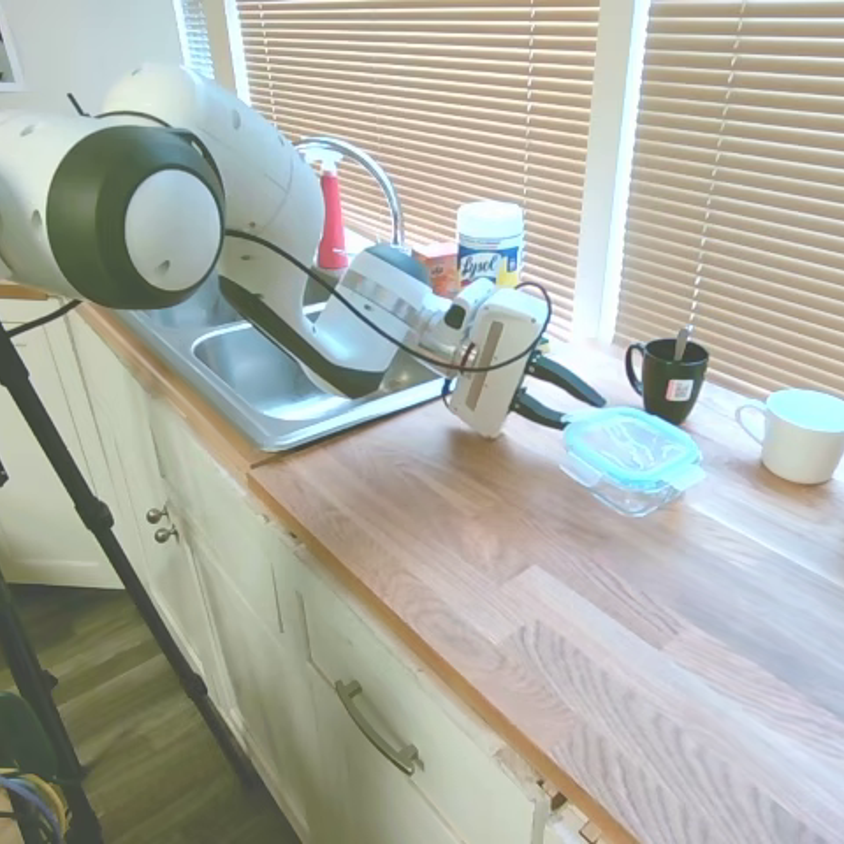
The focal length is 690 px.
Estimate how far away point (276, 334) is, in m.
0.662
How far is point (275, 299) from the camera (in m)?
0.631
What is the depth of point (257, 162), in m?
0.549
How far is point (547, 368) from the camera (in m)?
0.803
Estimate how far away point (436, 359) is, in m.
0.835
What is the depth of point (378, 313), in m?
0.750
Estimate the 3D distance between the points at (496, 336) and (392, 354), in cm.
12.4
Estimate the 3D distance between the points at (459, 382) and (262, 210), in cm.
37.3
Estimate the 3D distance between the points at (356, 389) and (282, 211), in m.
0.239
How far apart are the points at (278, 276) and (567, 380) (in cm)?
35.1
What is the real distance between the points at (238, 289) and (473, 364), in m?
0.321
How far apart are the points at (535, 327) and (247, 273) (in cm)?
32.4
